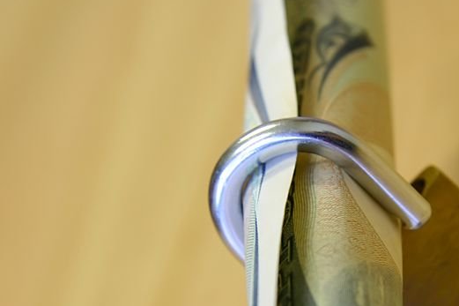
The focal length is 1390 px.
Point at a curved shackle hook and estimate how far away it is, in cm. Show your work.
Location: (305, 143)
Edge pixels: (213, 172), (404, 179)
Span in the image = √((404 - 213)² + (179 - 172)²) = 191 px
Real span ≈ 1.7 cm
Distance = focal length × real span / span in the image = 1390 × 1.7 / 191 = 12.4 cm
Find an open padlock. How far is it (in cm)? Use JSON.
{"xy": [434, 255], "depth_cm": 14.2}
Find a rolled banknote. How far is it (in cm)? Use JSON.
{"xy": [326, 292], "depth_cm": 12.2}
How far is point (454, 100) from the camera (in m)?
0.181
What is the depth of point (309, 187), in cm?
12.8
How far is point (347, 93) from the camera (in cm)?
14.2
